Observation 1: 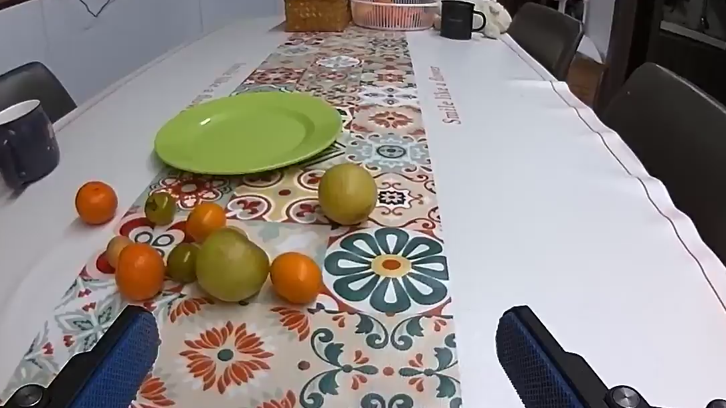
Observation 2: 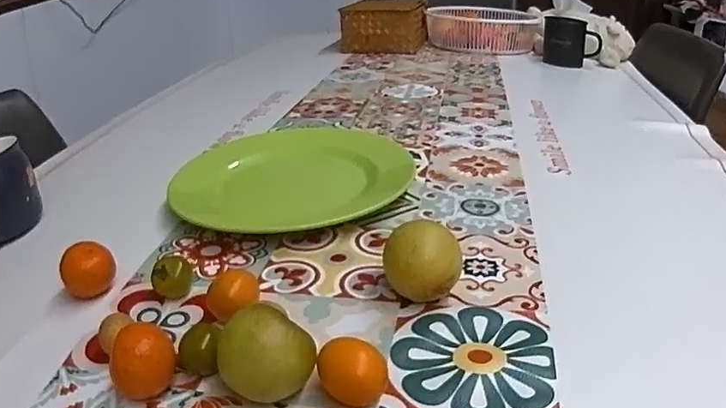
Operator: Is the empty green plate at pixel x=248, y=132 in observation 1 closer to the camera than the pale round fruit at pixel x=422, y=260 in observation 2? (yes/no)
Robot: no
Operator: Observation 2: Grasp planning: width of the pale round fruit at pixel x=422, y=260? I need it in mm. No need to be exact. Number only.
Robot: 47
